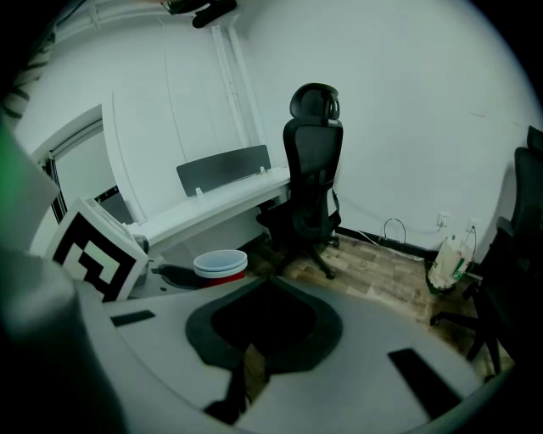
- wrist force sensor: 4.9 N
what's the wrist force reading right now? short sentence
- The wrist force sensor reads 4.9 N.
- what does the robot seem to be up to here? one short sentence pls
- No clear task is visible, just the gripper facing an office corner with nothing obviously held.
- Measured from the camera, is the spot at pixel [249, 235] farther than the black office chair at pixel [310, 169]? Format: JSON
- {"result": true}
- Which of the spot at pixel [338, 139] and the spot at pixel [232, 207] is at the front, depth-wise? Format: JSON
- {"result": "spot at pixel [232, 207]"}
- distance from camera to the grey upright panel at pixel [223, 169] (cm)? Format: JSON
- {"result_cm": 96.0}
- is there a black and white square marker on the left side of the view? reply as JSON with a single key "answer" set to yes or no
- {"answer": "yes"}
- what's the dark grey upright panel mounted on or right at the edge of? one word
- desk
